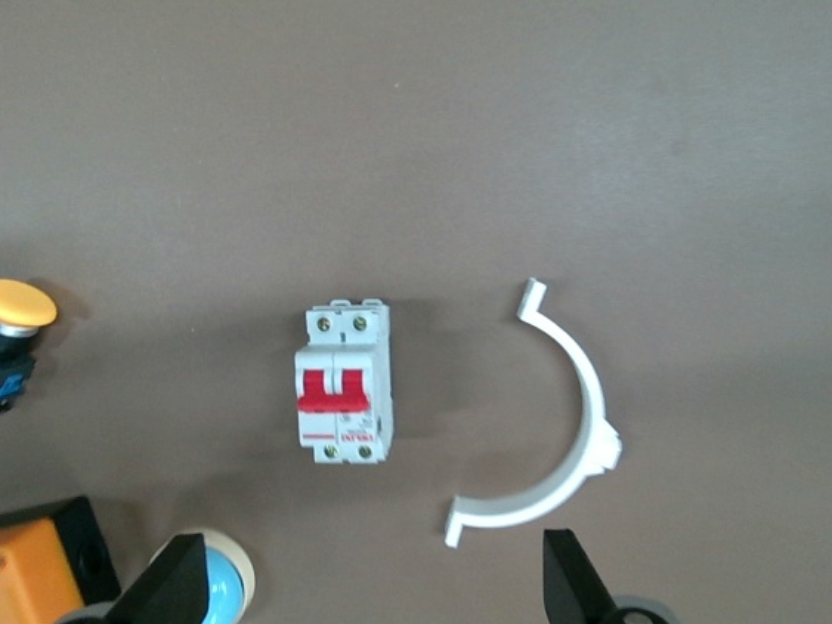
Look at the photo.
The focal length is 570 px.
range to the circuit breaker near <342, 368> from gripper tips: 10.7 cm
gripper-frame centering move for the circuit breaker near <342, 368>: left 2.0 cm / up 3.2 cm
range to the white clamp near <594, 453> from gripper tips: 17.3 cm
